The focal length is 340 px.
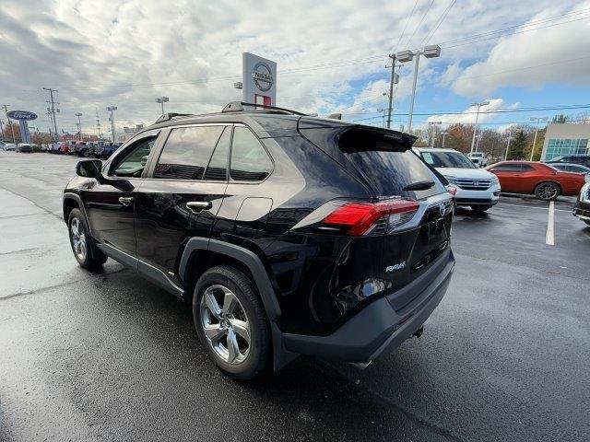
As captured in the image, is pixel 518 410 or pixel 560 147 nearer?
pixel 518 410

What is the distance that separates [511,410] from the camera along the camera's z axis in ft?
7.36

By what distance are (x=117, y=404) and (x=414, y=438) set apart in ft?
6.07

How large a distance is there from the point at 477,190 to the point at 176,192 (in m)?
8.75

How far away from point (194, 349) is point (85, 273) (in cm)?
247

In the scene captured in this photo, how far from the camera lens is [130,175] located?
3.50m

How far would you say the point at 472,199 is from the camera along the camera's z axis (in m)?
9.25

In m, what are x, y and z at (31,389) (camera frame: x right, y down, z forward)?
(-1.79, 1.15, 2.33)

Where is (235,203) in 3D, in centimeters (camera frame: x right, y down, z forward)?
(-38, -11, 221)

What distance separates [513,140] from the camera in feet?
255

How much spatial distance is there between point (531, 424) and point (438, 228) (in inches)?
52.3

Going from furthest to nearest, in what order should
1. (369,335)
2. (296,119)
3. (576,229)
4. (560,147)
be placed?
(560,147), (576,229), (296,119), (369,335)

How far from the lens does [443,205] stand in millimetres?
2492

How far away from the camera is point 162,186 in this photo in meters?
2.83

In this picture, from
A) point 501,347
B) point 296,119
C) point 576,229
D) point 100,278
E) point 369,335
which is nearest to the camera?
point 369,335

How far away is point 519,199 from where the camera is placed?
13.9m

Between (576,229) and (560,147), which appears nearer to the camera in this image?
(576,229)

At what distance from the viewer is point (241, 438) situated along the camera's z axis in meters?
1.97

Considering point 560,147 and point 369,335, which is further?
point 560,147

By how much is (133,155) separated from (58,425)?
252 centimetres

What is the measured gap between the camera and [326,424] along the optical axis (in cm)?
209

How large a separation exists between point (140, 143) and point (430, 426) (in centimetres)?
343

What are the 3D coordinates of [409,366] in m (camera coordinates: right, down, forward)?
(0.89, 1.13, 2.66)
